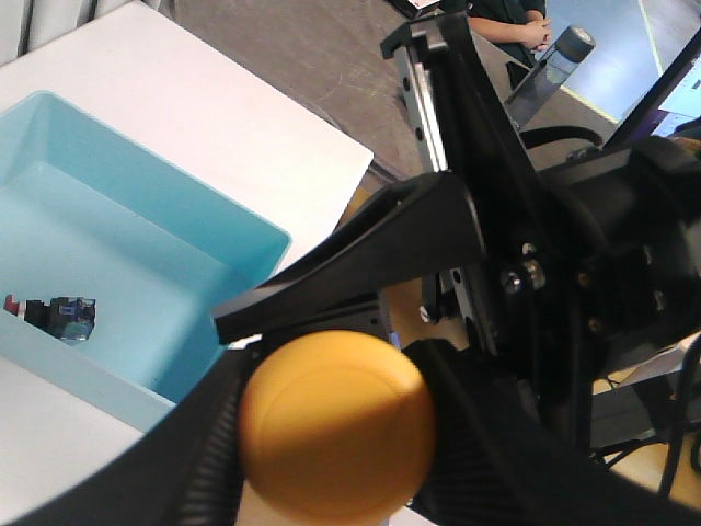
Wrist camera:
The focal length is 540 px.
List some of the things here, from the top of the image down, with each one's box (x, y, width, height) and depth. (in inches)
- teal open box: [0, 92, 289, 338]; 24.6 in
- small black plastic part: [24, 300, 25, 30]; 20.0 in

